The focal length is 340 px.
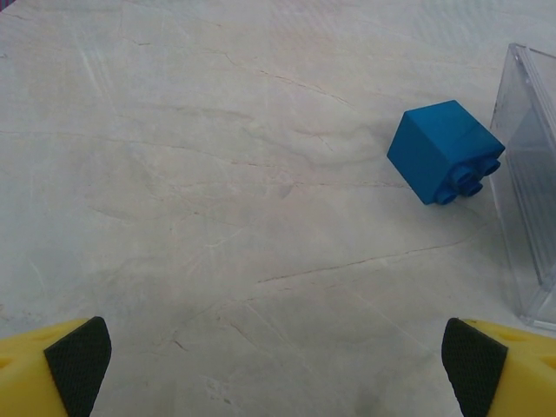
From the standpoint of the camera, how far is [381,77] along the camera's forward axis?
24.2 cm

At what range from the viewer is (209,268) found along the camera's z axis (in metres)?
0.15

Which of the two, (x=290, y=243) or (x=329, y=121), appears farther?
(x=329, y=121)

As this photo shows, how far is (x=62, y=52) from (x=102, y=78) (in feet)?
0.16

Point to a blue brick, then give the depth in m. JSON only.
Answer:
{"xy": [445, 149], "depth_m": 0.156}

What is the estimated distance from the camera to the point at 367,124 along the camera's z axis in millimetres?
211

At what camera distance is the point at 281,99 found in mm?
224

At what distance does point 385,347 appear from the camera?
5.25 inches

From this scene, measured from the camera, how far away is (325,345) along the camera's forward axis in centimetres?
13.3

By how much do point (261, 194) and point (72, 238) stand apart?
93 mm

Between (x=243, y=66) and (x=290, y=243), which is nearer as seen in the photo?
(x=290, y=243)

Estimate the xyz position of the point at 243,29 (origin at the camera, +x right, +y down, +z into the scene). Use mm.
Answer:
(-24, -147, 276)

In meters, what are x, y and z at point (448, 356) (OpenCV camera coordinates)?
(0.047, 0.039, 0.090)

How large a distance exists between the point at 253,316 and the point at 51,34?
10.85 inches

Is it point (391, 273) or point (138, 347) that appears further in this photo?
point (391, 273)

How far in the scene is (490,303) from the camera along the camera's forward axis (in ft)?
0.48

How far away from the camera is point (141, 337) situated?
0.13 metres

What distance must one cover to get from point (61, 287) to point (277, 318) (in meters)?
0.09
